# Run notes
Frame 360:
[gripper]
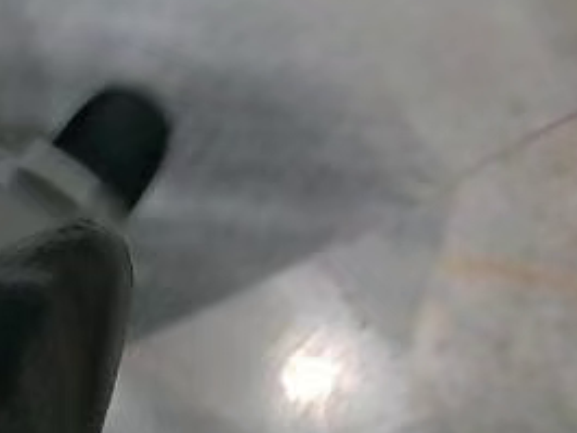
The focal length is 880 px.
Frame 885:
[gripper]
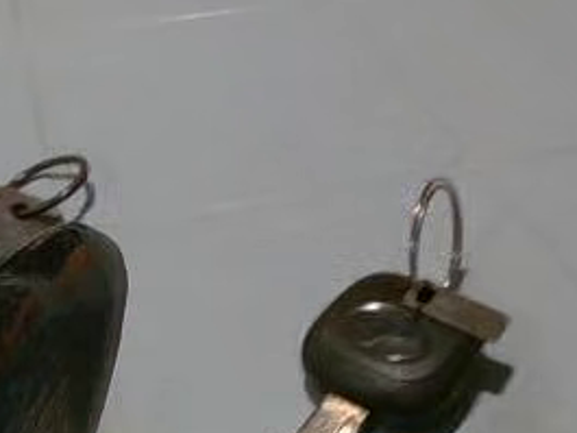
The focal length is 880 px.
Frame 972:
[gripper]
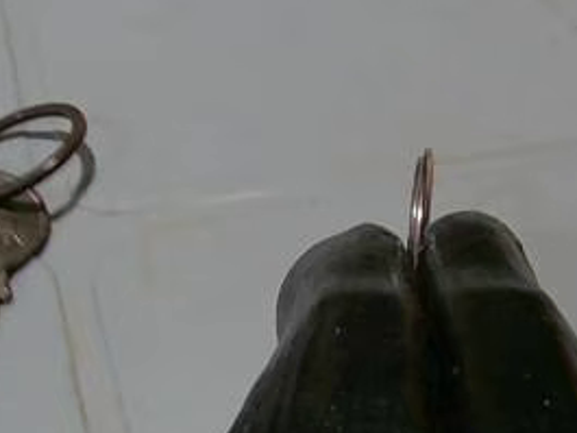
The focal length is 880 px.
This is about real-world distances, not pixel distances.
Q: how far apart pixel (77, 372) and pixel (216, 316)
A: 21 mm.
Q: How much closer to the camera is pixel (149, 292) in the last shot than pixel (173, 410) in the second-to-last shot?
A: 53 mm.
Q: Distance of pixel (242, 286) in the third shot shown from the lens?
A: 135 mm.
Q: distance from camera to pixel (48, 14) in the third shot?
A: 201 mm.
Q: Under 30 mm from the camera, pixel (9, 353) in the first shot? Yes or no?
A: No.
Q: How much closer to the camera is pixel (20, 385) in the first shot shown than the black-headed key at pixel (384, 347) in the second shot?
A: 113 mm.
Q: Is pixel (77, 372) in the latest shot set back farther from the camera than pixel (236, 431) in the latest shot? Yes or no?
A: Yes.
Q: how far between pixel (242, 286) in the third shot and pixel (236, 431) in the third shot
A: 62 mm.
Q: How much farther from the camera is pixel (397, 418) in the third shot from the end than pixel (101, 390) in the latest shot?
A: 547 mm.
